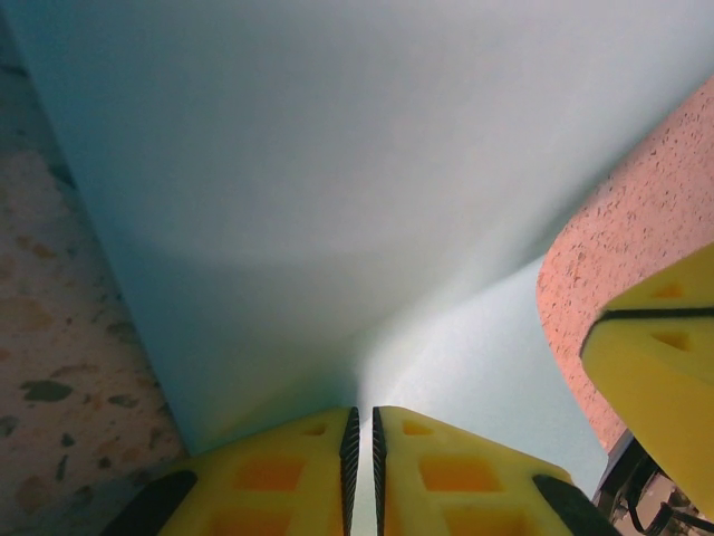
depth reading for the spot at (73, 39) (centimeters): 4
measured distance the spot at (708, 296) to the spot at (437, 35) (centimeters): 7
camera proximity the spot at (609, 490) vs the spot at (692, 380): spot at (692, 380)
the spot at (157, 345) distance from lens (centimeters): 6
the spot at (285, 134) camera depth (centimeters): 6
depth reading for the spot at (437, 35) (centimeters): 7
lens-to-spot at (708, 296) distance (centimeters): 8
